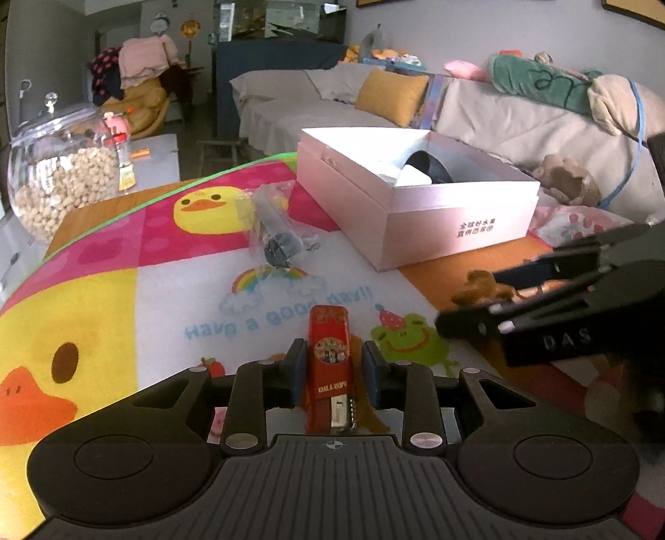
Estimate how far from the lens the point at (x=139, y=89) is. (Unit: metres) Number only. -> 1.684
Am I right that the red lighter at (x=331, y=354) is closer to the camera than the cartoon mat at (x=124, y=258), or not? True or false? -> True
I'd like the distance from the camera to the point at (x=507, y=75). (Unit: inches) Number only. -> 30.8
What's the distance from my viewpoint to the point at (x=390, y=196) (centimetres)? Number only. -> 20.5
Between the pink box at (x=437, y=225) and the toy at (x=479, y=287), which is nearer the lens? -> toy
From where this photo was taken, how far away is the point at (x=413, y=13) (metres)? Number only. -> 1.352
